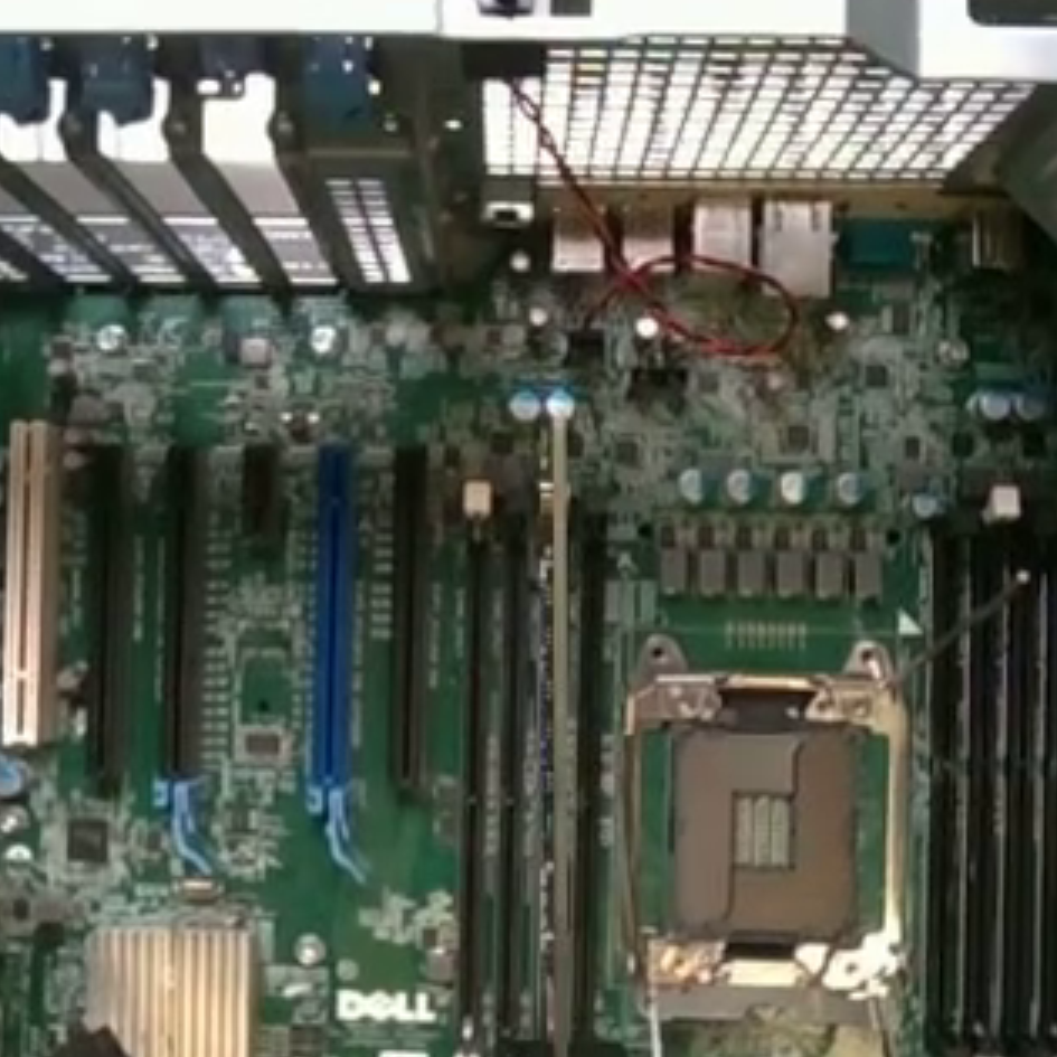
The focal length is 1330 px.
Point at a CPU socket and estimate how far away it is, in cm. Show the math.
Location: (770, 773)
Opposite edges: (757, 1004), (767, 675)
Size in pixels = sqrt((767 - 757)^2 + (1004 - 675)^2) = 329 px
Actual size: about 8.6 cm
Distance from the camera = focal length * actual size / size in pixels = 1330 * 8.6 / 329 = 34.8 cm
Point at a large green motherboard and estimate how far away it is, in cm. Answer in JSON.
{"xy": [263, 850], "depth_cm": 36.0}
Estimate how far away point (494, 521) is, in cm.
35.6
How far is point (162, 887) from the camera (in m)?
0.36
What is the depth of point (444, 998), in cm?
35.8
